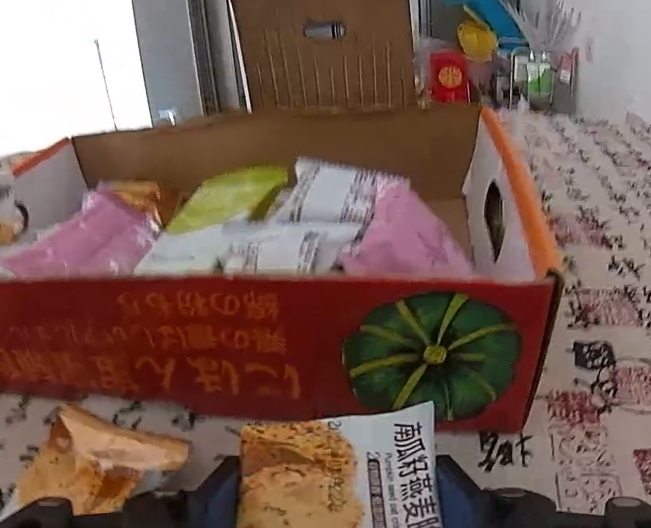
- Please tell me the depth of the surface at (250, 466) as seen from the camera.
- Its depth is about 12.6 centimeters.
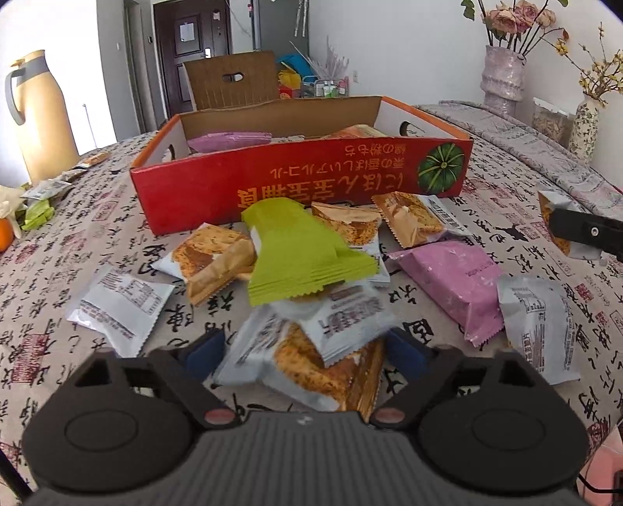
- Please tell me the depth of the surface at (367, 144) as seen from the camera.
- Its depth is about 22.7 centimeters.
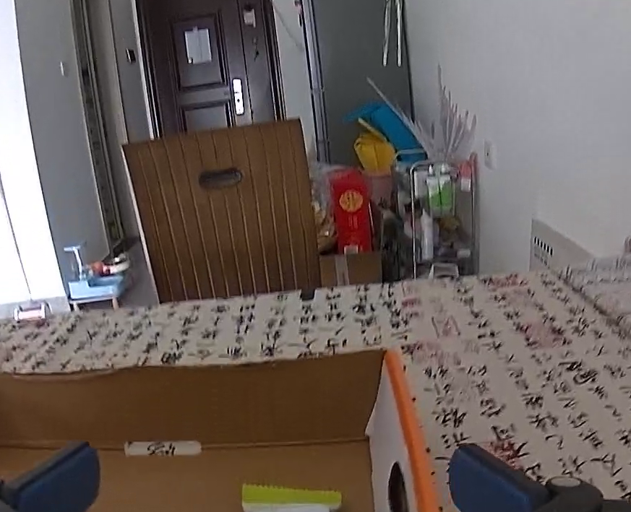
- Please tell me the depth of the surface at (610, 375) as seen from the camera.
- Its depth is about 38.8 centimeters.
